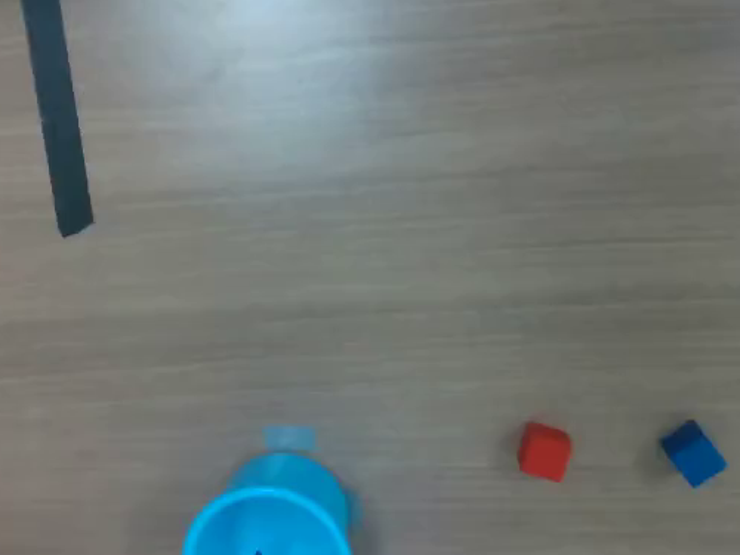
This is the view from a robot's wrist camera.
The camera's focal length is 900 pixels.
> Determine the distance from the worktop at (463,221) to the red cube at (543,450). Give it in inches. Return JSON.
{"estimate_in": 5.8}
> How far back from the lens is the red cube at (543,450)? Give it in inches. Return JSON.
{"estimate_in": 21.7}
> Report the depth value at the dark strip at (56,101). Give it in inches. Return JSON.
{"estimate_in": 21.7}
